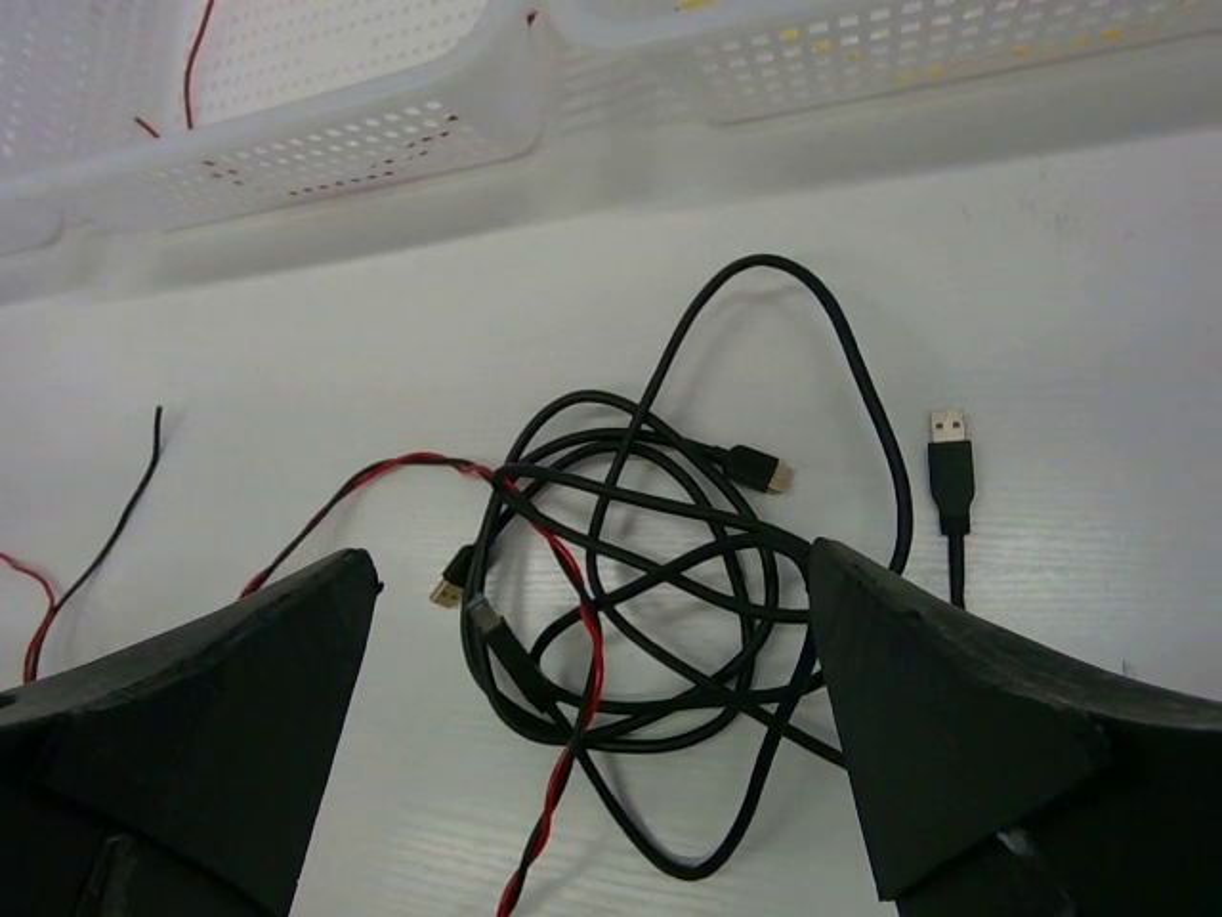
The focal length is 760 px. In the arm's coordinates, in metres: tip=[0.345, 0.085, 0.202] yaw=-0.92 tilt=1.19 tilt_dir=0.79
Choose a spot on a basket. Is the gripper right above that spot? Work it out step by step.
Basket: pixel (745, 58)
Where the gripper would land: (749, 626)
Error right in the image ~ 0.027 m
Error up in the image ~ 0.199 m
Image right, in the arm's axes = (cos(yaw), sin(yaw)) = (cos(-0.92), sin(-0.92)) = (0.606, -0.796)
Image up, in the arm's axes = (-sin(yaw), cos(yaw)) = (0.796, 0.606)
Move = error right * image right + error up * image up = 0.027 * (0.606, -0.796) + 0.199 * (0.796, 0.606) = (0.175, 0.099) m
Goal = tip + move = (0.345, 0.085) + (0.175, 0.099) = (0.520, 0.184) m
Distance to move = sqrt(0.175**2 + 0.099**2) = 0.201 m
Lined up (within 0.02 m)? 0.201 >= 0.02, so no
